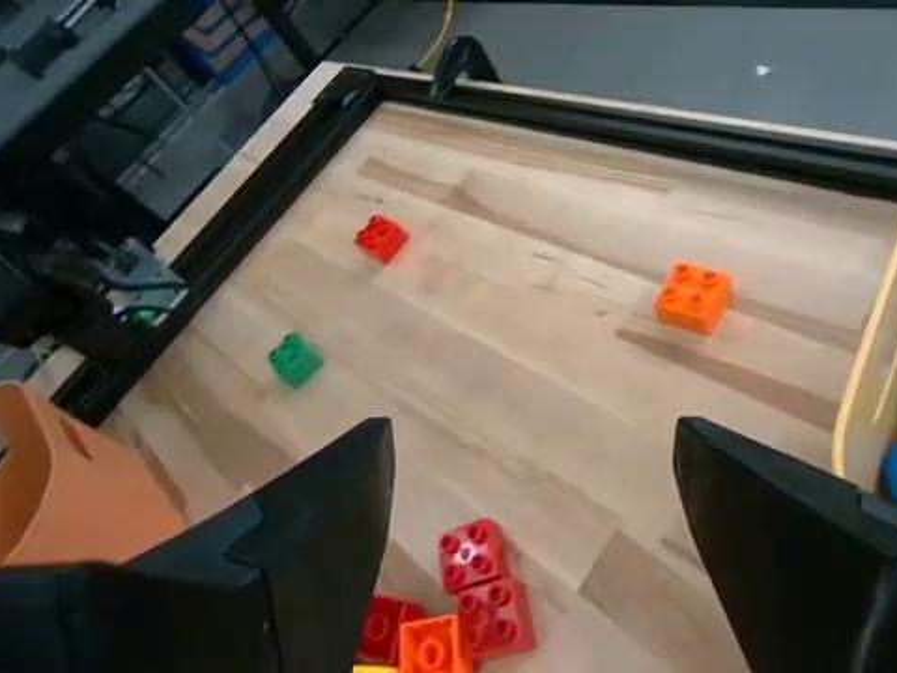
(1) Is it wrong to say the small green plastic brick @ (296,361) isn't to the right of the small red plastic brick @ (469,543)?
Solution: no
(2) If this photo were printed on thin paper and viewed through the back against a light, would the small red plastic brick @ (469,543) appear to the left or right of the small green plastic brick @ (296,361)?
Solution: left
